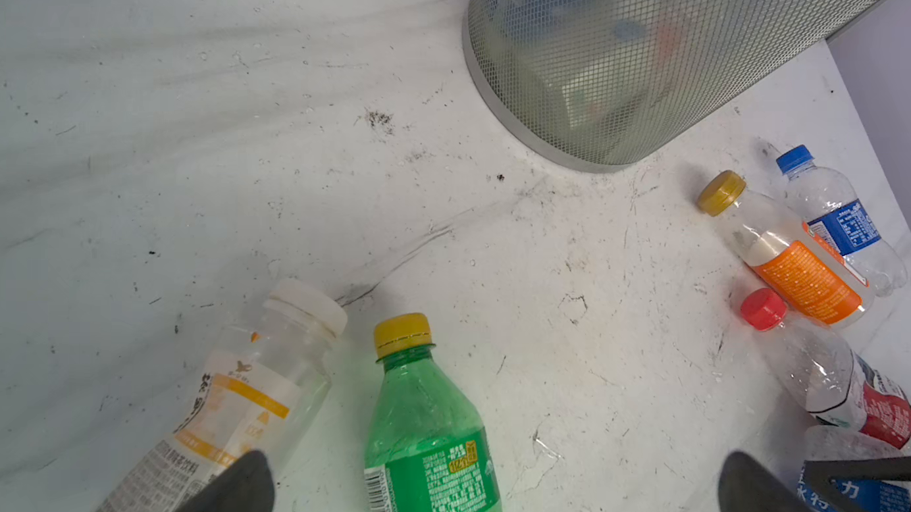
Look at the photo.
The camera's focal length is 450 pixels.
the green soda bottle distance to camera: 199 mm.
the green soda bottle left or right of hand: Left.
